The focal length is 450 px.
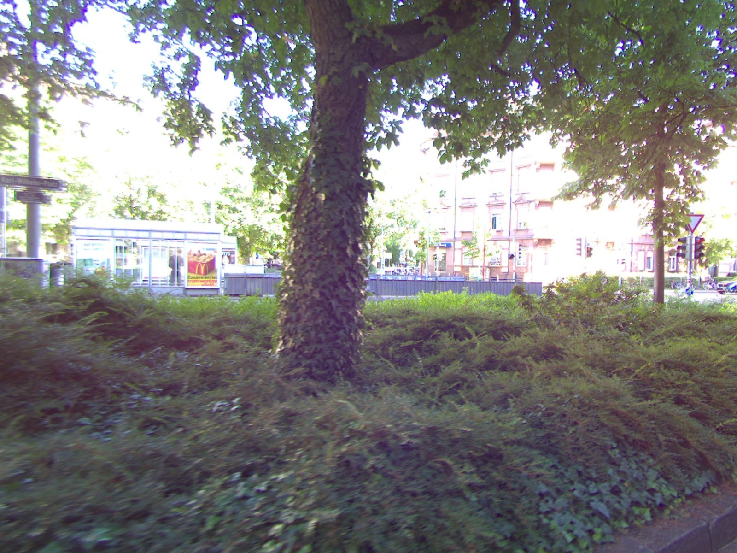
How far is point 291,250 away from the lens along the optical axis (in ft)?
12.9

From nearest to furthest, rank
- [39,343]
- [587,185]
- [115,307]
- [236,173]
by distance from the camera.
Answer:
[39,343]
[115,307]
[587,185]
[236,173]

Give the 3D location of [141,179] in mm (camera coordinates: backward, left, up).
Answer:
(-35041, 16847, 6926)

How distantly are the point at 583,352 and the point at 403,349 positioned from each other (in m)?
2.18

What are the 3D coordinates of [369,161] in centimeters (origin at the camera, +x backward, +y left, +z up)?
(-483, -1, 117)

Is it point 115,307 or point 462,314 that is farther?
point 462,314

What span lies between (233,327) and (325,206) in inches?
97.6

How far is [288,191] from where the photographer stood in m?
4.19

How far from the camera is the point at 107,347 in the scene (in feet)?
15.2

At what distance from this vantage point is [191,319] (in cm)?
536

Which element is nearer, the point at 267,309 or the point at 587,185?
the point at 267,309

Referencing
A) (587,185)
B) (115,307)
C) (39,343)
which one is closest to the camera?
(39,343)

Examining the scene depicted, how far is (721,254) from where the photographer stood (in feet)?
163

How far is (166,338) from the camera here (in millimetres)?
5203

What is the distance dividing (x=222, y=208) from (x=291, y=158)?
35149 millimetres

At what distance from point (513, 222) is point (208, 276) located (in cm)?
3564

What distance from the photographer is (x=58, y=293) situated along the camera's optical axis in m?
5.05

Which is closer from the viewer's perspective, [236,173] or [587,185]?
[587,185]

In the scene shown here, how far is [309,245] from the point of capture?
390 cm

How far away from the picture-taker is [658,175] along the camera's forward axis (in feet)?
33.1

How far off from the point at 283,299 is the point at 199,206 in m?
36.4

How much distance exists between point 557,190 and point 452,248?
39.3 m

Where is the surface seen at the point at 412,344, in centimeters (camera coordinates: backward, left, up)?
(-548, -53, -79)
